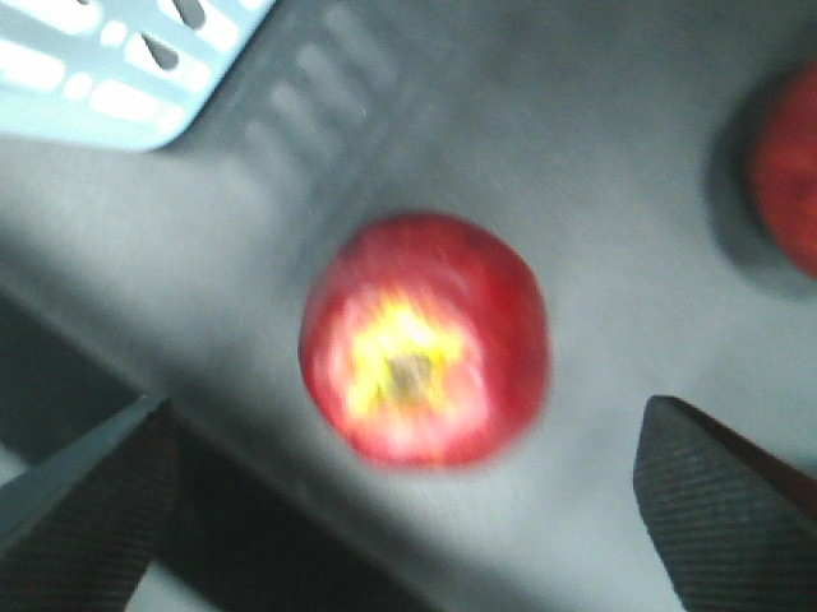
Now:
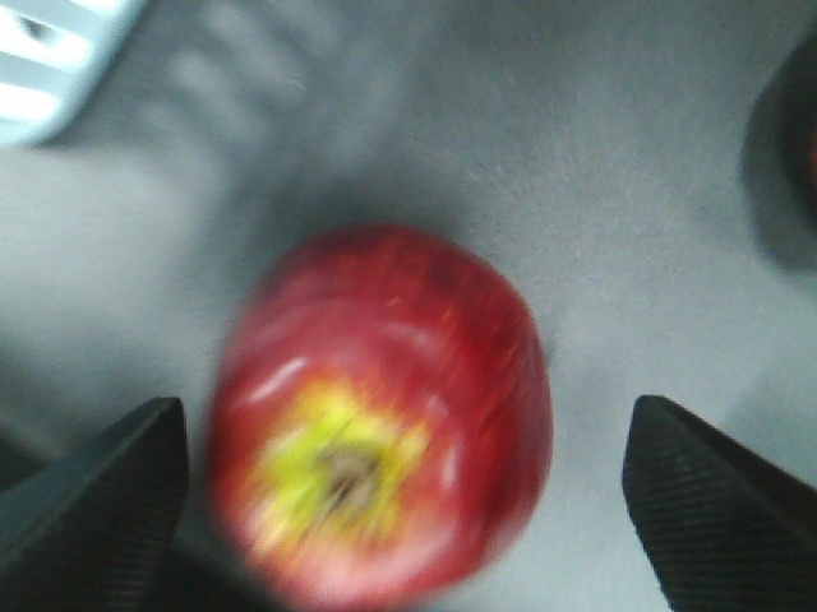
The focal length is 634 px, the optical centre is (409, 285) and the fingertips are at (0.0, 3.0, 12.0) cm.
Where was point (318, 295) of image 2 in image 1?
[386, 252]
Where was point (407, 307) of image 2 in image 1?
[451, 260]
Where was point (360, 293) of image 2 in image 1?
[417, 251]
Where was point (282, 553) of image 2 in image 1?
[363, 424]
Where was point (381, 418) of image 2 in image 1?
[432, 329]
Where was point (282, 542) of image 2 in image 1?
[360, 415]
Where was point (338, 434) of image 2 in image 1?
[401, 342]
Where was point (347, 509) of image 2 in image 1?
[406, 392]
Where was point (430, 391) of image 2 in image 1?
[467, 312]
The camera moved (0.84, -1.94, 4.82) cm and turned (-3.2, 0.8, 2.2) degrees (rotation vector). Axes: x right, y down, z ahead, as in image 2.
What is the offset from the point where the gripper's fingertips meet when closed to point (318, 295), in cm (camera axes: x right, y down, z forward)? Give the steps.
Match in image 1: (386, 252)
Lens distortion: small
With the camera's turn undone = (386, 252) rotated by (3.2, -0.8, -2.2) degrees = (375, 217)
Shift in y = 217 - 295 = -78 px
Pixels from centre = 217 - 285 = -68 px
Depth = (focal length * move down - pixels from centre * move ahead) / shift = (634 * (-1.94) - (-68) * 4.82) / (-78) = (-1229.96 - (-327.76)) / (-78) = -902.2 / (-78) = 11.6 cm
Right of the camera = (x - centre x) * depth / focal length = (318 - 409) * 11.6 / 634 = -1.7 cm
Down from the camera = (y - centre y) * depth / focal length = (295 - 285) * 11.6 / 634 = 0.2 cm
Offset = (right, down, depth) - fingertips = (-1.7, 0.2, 11.6) - (0.0, 3.0, 12.0) = (-1.7, -2.8, -0.4) cm
Between the fingers? no
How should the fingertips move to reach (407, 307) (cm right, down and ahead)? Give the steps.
Match in image 1: (451, 260)
Lens distortion: small
With the camera's turn undone = (451, 260) rotated by (3.2, -0.8, -2.2) degrees = (441, 223)
Shift in y = 223 - 307 = -84 px
Pixels from centre = 223 - 285 = -62 px
Depth = (focal length * move down - pixels from centre * move ahead) / shift = (634 * (-1.94) - (-62) * 4.82) / (-84) = (-1229.96 - (-298.84)) / (-84) = -931.12 / (-84) = 11.1 cm
Right of the camera = (x - centre x) * depth / focal length = (407 - 409) * 11.1 / 634 = 0.0 cm
Down from the camera = (y - centre y) * depth / focal length = (307 - 285) * 11.1 / 634 = 0.4 cm
Offset = (right, down, depth) - fingertips = (0.0, 0.4, 11.1) - (0.0, 3.0, 12.0) = (0.0, -2.6, -0.9) cm
Between the fingers? no
